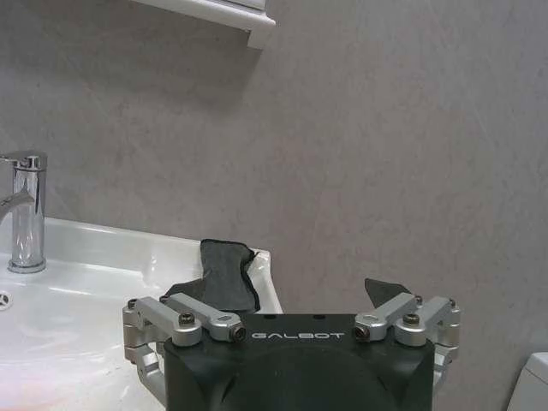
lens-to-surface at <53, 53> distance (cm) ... 53.1
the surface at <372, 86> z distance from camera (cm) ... 61.4
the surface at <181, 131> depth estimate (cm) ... 58.3
